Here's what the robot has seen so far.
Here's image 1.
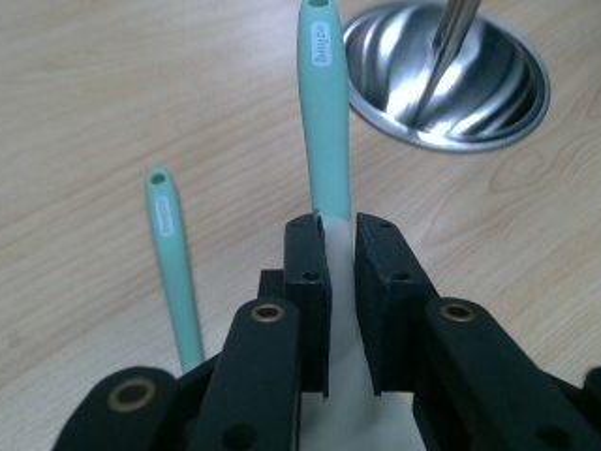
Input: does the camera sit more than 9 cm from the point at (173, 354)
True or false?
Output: True
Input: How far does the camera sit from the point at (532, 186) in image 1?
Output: 23.1 cm
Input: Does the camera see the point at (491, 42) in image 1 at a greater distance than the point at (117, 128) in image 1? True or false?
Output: True
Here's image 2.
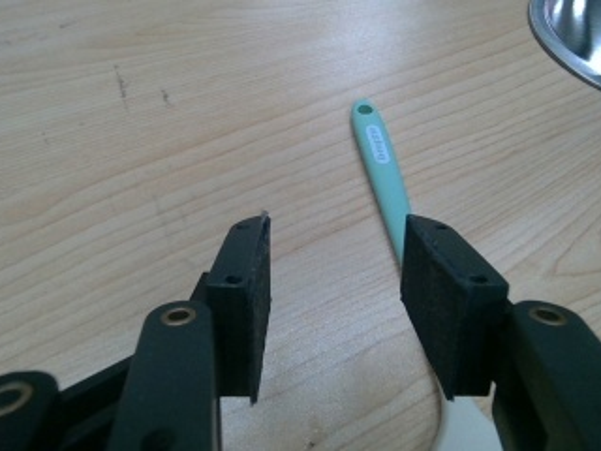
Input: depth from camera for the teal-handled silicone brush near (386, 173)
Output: 18.1 cm
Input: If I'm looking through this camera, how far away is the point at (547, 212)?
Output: 17.9 cm
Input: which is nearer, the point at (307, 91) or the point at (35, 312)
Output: The point at (35, 312)
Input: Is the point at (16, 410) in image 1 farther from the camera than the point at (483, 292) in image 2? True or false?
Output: True
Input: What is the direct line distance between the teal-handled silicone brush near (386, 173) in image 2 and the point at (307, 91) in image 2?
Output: 7.1 cm
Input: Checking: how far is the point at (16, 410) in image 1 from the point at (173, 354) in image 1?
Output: 6.5 cm
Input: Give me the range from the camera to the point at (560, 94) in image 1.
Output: 26.9 cm
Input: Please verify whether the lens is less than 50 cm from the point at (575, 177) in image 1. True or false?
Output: True
